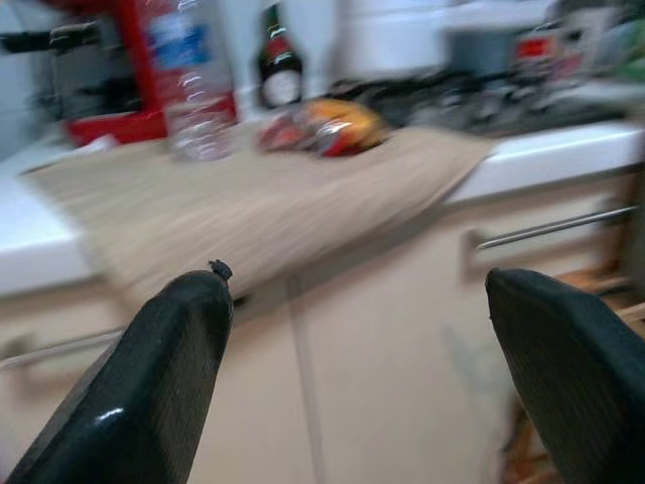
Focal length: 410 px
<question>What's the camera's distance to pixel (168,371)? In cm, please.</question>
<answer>6 centimeters from the camera.</answer>
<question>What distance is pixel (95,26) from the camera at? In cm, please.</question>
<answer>59 centimeters from the camera.</answer>
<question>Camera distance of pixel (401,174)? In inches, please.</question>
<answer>It's about 15 inches away.</answer>
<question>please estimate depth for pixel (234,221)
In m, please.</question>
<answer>Estimated at 0.34 meters.</answer>
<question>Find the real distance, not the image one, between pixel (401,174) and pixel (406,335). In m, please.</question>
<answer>Close to 0.21 meters.</answer>
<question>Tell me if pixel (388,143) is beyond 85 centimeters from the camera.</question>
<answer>no</answer>
